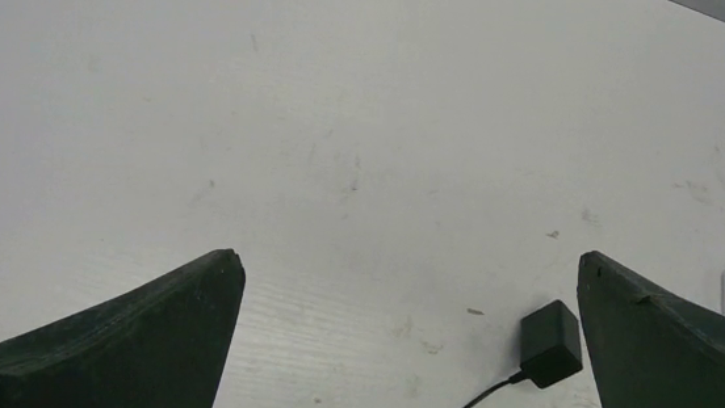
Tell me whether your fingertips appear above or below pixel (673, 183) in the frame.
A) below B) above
A
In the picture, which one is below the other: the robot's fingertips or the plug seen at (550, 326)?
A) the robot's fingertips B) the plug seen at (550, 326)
B
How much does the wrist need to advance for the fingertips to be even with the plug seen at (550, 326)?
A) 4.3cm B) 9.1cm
B
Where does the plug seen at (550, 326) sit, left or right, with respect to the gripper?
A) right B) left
A
